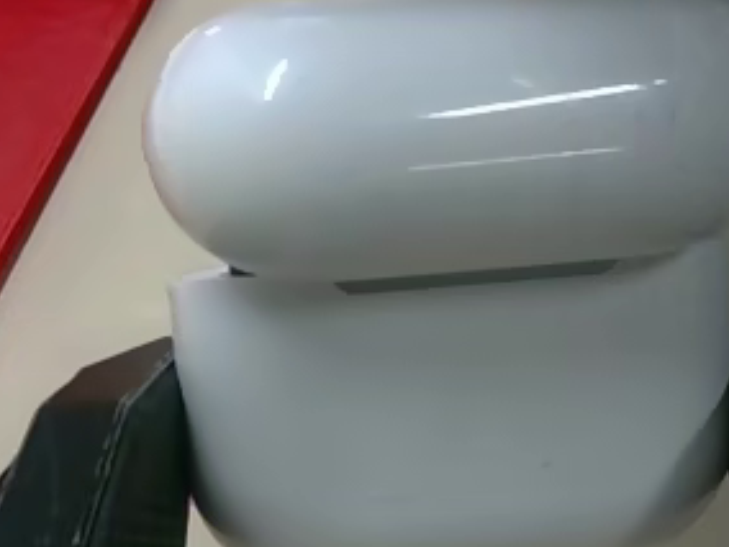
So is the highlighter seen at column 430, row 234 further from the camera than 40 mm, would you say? I can't find the highlighter in this picture.
Checking: how far is the spot at pixel column 409, row 191 from my camera right now? around 75 mm
What's the camera's distance to the spot at pixel column 548, row 463? around 86 mm
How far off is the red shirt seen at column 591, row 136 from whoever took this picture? The camera can't see the red shirt from here.
How far does the camera sit from the white case seen at column 465, row 286? around 85 mm
